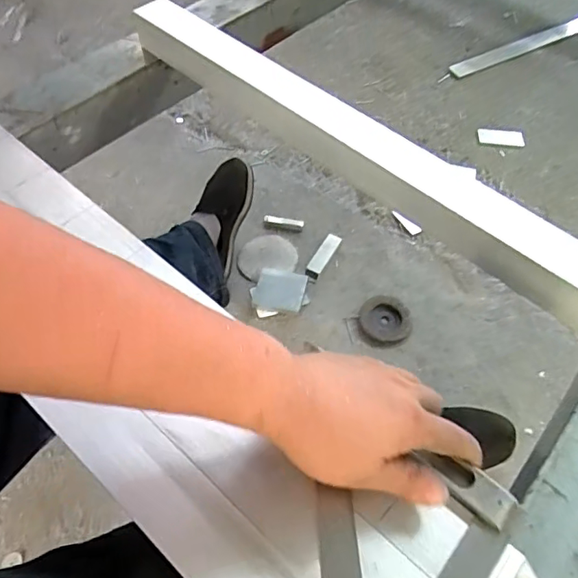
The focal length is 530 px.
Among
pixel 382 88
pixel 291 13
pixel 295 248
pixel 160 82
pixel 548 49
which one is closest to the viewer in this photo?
pixel 160 82

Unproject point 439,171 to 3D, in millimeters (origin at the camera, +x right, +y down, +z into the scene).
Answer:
(155, -121, 539)

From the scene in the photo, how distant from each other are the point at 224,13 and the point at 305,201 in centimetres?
44.8

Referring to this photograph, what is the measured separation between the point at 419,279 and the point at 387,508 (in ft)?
2.428

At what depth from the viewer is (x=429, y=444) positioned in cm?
33.5

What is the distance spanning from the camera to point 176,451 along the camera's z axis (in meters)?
0.371

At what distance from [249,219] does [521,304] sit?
568 mm

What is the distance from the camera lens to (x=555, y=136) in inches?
51.93

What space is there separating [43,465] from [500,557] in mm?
723

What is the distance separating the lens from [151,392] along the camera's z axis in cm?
29.1

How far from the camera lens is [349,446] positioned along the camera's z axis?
313 millimetres

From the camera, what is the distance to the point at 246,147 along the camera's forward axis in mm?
1235

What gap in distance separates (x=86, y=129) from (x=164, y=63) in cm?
14.2

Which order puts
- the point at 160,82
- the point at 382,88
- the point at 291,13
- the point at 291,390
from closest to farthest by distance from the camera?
the point at 291,390 < the point at 160,82 < the point at 291,13 < the point at 382,88

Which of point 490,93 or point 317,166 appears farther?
point 490,93

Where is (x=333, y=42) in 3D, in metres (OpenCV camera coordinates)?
(0.131, -0.719, 1.528)

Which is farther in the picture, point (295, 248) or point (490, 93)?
point (490, 93)

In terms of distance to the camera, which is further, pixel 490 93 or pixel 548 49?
pixel 548 49

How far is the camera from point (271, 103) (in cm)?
60.4

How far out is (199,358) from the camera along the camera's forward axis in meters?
0.285

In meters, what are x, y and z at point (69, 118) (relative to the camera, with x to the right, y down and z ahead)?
(-0.270, -0.210, 0.655)

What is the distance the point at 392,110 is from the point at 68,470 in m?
1.121

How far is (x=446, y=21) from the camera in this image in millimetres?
1636
